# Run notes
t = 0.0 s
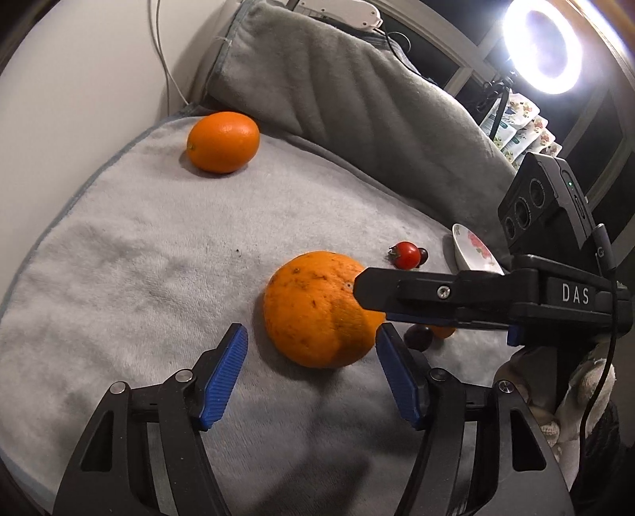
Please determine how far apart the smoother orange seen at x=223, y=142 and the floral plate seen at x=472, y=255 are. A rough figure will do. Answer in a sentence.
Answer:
I'd say 44 centimetres.
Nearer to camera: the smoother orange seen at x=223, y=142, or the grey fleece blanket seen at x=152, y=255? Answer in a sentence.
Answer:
I'd say the grey fleece blanket.
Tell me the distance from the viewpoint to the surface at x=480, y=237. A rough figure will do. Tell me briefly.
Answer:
Looks like 44 centimetres.
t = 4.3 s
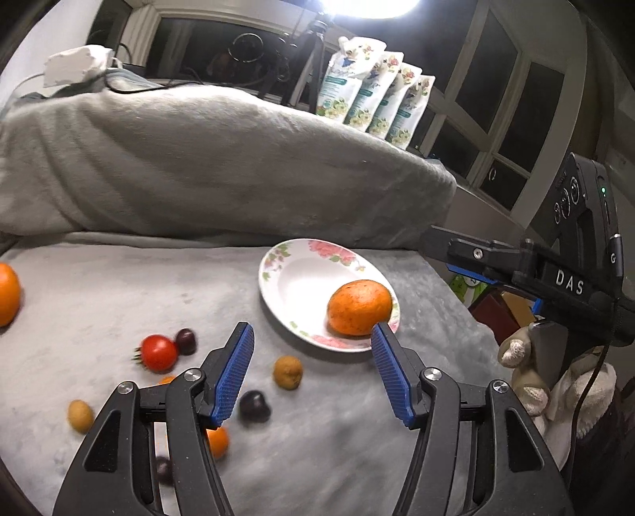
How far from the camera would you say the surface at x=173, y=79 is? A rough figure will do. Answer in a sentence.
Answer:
Its depth is about 65 centimetres.
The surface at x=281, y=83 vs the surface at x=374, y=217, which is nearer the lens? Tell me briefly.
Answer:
Looks like the surface at x=281, y=83.
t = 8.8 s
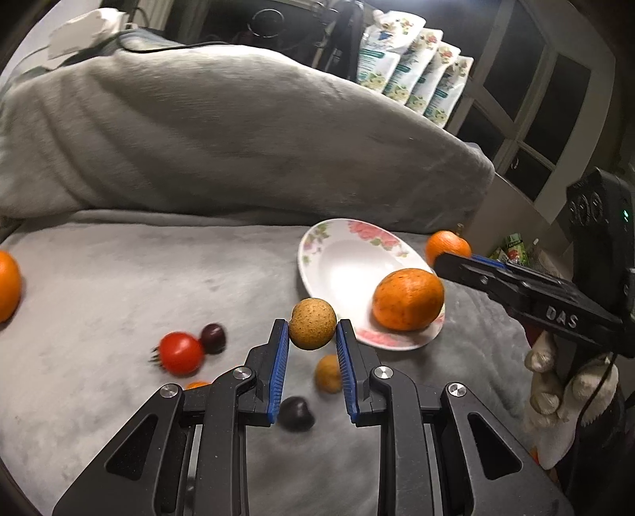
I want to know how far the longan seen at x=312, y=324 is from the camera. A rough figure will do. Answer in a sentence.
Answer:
That's 11 centimetres.
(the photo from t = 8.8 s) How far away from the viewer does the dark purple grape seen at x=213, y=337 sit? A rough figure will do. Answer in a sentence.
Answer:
I'd estimate 16 centimetres.
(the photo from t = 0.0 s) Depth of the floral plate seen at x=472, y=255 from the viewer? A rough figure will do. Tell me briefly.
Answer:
39 centimetres from the camera.
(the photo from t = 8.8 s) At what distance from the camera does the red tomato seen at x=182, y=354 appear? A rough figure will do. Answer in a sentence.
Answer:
I'd estimate 14 centimetres.
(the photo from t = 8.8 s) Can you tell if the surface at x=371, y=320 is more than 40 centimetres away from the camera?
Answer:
nope
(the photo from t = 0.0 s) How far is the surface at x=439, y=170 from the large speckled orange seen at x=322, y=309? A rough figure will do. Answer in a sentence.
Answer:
That's roughly 34 centimetres.
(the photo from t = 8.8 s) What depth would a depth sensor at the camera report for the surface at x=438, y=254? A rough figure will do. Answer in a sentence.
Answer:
That's 16 centimetres.
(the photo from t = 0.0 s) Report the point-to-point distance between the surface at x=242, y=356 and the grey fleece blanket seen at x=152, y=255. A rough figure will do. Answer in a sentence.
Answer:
I get 9 centimetres.
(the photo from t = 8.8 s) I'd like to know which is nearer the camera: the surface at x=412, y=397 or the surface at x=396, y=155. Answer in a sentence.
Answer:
The surface at x=412, y=397 is closer.
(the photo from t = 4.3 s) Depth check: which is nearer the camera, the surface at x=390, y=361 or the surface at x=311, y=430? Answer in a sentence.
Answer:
The surface at x=390, y=361 is nearer the lens.
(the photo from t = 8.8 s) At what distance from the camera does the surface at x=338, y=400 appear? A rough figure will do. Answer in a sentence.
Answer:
I'd estimate 17 centimetres.
